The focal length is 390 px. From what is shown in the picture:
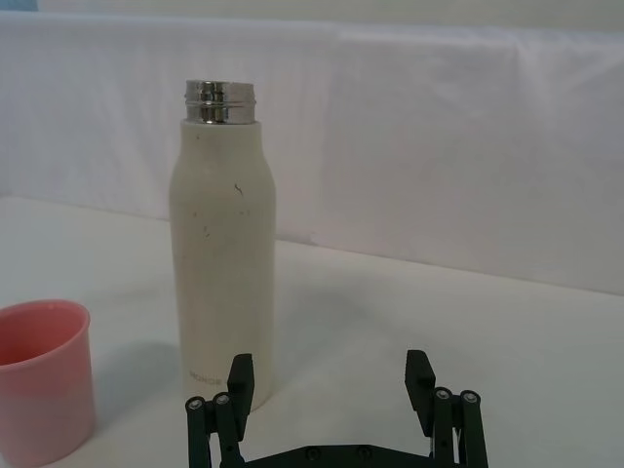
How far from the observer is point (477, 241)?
0.512 metres

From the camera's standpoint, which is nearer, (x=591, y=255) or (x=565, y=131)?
(x=565, y=131)

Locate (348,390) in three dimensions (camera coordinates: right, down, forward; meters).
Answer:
(0.027, 0.121, 0.309)

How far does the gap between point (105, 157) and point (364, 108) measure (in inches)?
16.62

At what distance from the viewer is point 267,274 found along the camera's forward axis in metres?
0.257

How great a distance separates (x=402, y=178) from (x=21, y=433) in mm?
448

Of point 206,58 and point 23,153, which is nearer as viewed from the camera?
point 206,58

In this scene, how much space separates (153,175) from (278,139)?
221 mm

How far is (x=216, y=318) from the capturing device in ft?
0.805

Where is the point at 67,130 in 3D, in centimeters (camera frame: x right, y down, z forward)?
(-40.0, -17.8, 61.5)

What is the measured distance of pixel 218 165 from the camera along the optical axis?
0.708 feet

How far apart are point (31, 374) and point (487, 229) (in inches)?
19.30

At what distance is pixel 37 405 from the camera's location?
21.6cm

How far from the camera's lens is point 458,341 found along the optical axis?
1.245 ft

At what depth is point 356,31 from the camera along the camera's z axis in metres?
0.460

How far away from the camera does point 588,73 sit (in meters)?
0.413

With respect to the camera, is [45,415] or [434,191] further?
[434,191]

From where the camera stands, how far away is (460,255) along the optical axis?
0.525m

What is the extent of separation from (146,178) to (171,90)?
0.486ft

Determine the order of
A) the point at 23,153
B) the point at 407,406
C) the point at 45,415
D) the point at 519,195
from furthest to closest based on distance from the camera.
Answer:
the point at 23,153
the point at 519,195
the point at 407,406
the point at 45,415

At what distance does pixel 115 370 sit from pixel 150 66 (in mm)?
424

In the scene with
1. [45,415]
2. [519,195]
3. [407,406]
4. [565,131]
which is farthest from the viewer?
[519,195]

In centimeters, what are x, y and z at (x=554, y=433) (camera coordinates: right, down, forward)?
(17.6, 14.2, 28.0)
